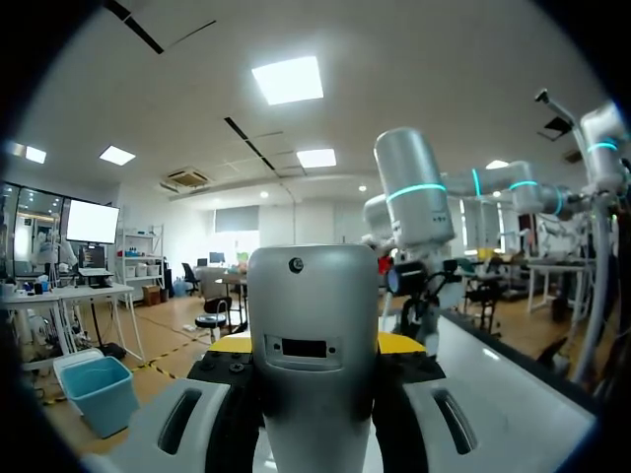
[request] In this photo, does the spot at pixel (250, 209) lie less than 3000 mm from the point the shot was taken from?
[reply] No
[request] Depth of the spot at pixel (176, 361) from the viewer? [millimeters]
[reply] 1420
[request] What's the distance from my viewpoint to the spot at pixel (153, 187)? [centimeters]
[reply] 352.3
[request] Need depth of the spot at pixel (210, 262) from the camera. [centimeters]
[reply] 513.4
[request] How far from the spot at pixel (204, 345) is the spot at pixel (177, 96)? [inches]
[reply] 107.8
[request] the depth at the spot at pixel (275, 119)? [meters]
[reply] 2.189
